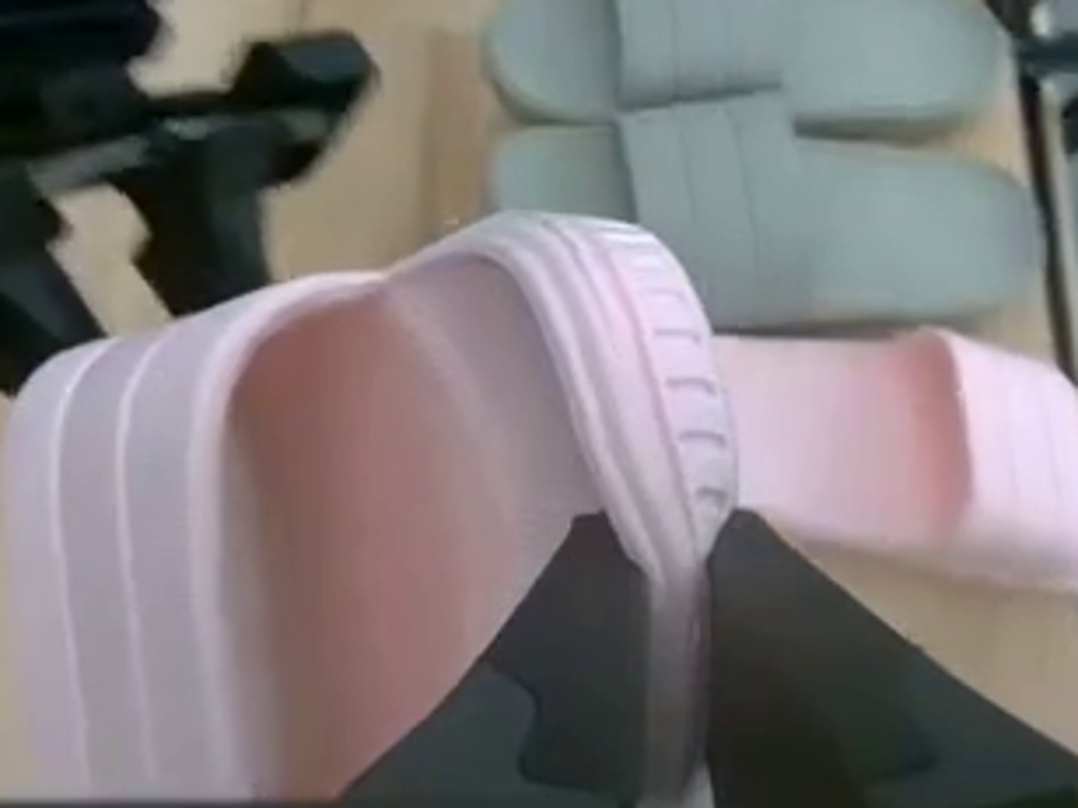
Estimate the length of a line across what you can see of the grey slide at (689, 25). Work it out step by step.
Real span ≈ 25.7 cm
Edge pixels: (496, 15), (1010, 42)
Apparent span = √((1010 − 496)² + (42 − 15)²) = 515 px
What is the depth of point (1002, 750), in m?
0.063
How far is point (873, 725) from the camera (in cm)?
6.6
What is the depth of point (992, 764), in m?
0.061
